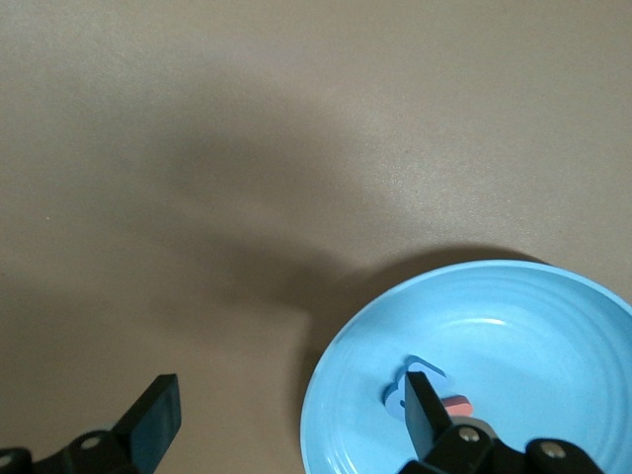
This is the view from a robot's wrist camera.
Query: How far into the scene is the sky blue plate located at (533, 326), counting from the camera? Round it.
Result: 21 centimetres
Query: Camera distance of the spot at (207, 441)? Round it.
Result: 24 centimetres
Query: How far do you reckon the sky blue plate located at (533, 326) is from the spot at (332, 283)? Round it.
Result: 11 centimetres
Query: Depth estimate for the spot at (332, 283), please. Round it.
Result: 21 centimetres
